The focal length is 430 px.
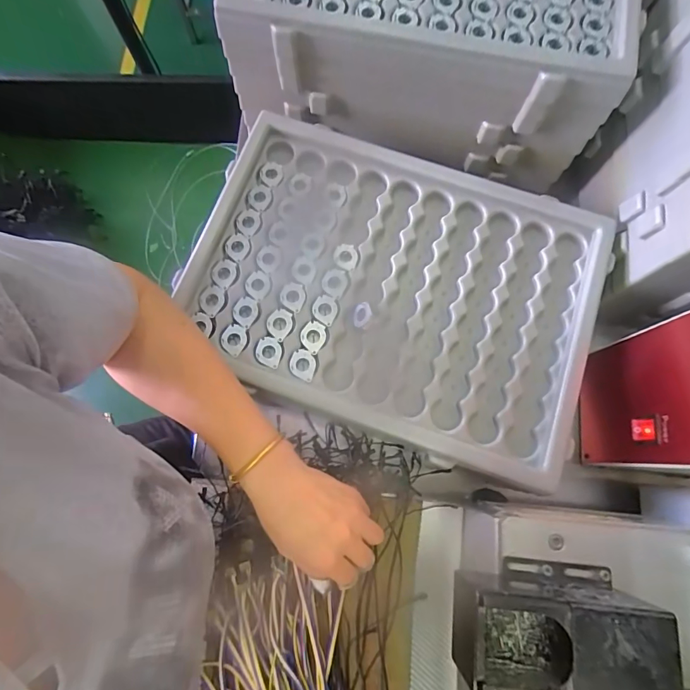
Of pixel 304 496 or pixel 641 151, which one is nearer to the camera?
pixel 304 496

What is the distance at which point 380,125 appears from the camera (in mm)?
509

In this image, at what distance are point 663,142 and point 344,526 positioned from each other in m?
0.455

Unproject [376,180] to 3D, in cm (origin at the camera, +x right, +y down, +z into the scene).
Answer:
(3.4, -17.9, 47.2)

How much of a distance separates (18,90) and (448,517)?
1.026 m

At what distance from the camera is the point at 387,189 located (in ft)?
1.544

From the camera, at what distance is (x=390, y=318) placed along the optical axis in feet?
1.433

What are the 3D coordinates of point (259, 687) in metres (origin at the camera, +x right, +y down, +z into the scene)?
(-0.074, 0.295, 0.374)

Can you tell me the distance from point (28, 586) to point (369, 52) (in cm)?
47.4

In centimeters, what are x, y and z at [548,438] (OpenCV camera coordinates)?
(18.4, 8.4, 39.1)

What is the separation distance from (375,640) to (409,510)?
0.362ft

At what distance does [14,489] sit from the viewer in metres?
0.181

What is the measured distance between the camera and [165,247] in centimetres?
83.4

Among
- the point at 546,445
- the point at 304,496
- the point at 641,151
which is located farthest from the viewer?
the point at 641,151

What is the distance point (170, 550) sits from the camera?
0.251 meters

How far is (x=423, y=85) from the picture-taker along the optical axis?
44.5 centimetres

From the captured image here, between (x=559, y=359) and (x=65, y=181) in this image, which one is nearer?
(x=559, y=359)

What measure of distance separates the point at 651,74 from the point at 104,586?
2.025ft

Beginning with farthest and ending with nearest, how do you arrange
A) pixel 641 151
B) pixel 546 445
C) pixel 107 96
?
pixel 107 96, pixel 641 151, pixel 546 445

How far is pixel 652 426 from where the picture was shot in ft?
1.218

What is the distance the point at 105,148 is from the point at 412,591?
3.204 feet

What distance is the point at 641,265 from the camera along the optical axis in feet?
1.368

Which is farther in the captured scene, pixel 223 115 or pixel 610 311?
pixel 223 115
